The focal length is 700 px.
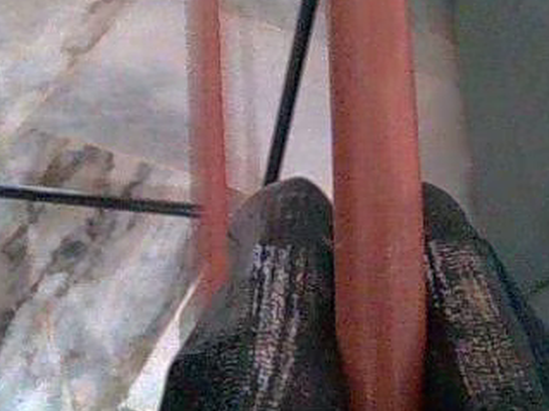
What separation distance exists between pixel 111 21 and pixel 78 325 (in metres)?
0.472

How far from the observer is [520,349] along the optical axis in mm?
63

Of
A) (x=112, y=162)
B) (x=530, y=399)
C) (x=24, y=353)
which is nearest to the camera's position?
(x=530, y=399)

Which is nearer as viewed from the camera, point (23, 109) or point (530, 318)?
point (530, 318)

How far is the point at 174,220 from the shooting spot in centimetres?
87.9

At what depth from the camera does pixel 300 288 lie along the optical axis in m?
0.068

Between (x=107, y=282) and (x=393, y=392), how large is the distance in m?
0.794

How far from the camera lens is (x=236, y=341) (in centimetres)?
6.3

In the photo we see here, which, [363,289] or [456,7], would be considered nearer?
[363,289]

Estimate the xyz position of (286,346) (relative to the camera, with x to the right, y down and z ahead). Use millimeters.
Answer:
(1, 12, 62)

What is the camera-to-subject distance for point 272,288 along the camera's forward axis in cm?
6.7

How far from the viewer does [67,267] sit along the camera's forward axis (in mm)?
826

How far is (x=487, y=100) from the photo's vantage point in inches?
32.95

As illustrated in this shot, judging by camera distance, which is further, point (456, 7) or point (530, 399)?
point (456, 7)

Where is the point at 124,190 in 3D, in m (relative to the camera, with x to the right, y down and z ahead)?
(-0.192, -0.020, 0.903)

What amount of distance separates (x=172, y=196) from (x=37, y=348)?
0.820 ft

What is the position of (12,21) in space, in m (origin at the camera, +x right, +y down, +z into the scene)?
(-0.376, -0.265, 1.007)

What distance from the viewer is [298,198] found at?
8.1cm

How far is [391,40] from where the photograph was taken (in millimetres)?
72

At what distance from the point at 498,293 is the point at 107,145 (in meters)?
0.901

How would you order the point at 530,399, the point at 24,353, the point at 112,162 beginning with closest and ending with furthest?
the point at 530,399, the point at 24,353, the point at 112,162

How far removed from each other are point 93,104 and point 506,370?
0.950 m

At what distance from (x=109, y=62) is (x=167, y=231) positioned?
0.286 metres
